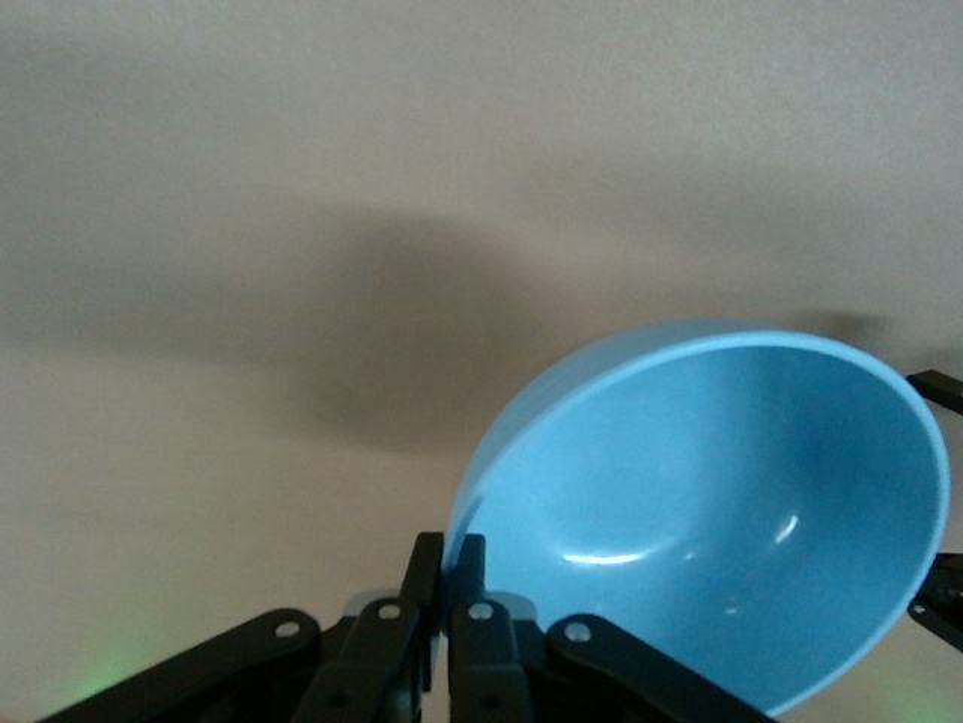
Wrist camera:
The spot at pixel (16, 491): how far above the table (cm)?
0.0 cm
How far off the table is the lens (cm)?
29.1 cm
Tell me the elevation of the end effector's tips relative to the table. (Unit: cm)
17.2 cm
